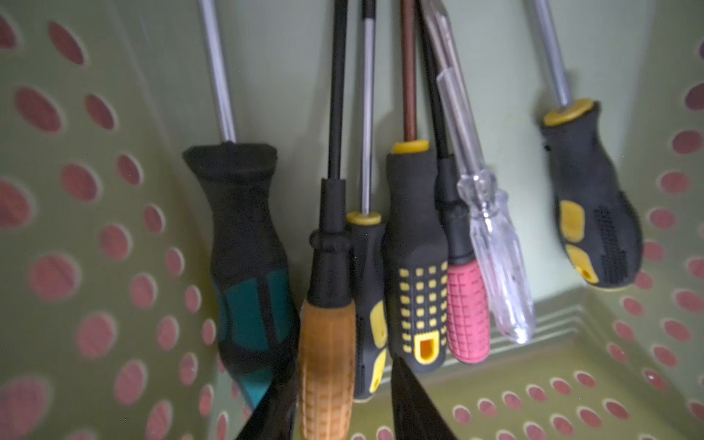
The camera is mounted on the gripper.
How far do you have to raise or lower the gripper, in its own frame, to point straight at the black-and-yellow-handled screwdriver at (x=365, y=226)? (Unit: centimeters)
4.3 centimetres up.

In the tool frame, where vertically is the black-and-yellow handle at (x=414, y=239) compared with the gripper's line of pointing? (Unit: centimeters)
4.0 centimetres up.

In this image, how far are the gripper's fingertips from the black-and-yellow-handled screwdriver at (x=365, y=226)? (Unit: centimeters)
5.0 centimetres.

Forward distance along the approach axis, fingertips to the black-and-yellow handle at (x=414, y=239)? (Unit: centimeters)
2.0 centimetres.

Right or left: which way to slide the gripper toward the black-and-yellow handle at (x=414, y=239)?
Right.

